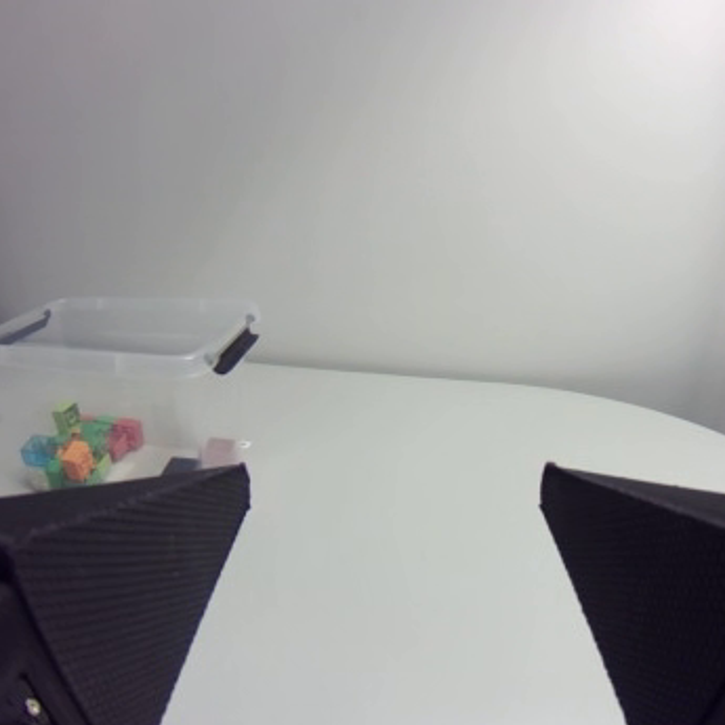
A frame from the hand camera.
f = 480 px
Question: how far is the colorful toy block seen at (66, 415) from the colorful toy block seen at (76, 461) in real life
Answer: Approx. 0.054 metres

